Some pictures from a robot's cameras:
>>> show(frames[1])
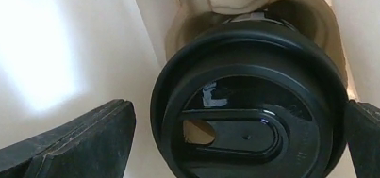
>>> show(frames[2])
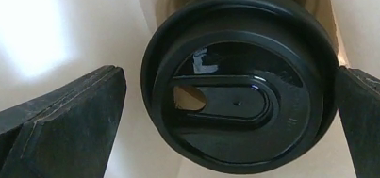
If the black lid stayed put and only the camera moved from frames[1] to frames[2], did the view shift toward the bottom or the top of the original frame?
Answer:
The bottom
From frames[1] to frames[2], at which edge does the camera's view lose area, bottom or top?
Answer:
Top
